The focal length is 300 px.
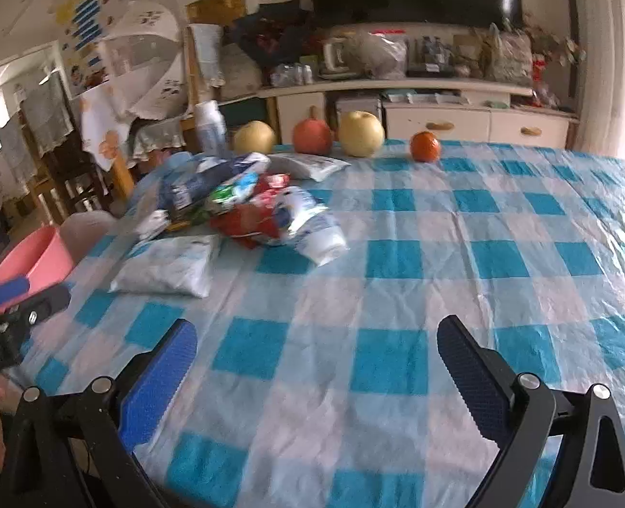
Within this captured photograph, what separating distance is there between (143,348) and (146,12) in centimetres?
155.9

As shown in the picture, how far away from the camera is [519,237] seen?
27.5 cm

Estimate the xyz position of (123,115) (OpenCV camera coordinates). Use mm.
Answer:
(-914, -647, 1088)

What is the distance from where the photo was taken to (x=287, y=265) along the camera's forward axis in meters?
0.301

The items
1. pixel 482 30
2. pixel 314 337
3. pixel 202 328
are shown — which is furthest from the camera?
pixel 482 30

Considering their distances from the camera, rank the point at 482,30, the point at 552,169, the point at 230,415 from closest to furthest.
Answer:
the point at 230,415
the point at 552,169
the point at 482,30

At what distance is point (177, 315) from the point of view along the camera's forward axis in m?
0.265

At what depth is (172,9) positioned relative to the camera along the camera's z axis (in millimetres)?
1261

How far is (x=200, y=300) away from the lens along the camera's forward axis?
0.277 meters

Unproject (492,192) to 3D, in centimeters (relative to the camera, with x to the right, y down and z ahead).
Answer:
(24.8, -8.1, 34.8)

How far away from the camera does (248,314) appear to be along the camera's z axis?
25.6cm

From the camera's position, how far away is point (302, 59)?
52.29 inches

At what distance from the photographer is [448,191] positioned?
36.6 cm

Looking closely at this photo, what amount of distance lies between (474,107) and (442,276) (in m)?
1.370

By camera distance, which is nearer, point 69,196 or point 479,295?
point 479,295

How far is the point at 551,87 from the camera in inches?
41.89

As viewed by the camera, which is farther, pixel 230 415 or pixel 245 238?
pixel 245 238

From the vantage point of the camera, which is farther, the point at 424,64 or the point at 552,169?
the point at 424,64

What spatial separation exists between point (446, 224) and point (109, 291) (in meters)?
0.414

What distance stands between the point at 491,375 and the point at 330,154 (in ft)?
1.602

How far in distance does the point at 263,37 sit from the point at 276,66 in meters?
0.181

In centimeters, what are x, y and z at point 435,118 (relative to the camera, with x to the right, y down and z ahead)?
(60.2, -65.9, 125.9)

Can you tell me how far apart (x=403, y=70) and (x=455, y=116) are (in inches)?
13.54
